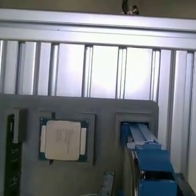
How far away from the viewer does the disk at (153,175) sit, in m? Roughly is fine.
0.12 m
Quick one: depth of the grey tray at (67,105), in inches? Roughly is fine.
11 in
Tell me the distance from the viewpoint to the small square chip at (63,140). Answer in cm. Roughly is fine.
27 cm
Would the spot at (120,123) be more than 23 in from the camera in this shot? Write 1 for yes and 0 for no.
0
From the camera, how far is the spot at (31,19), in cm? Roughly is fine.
29 cm
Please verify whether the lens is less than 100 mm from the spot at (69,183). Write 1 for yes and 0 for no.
0
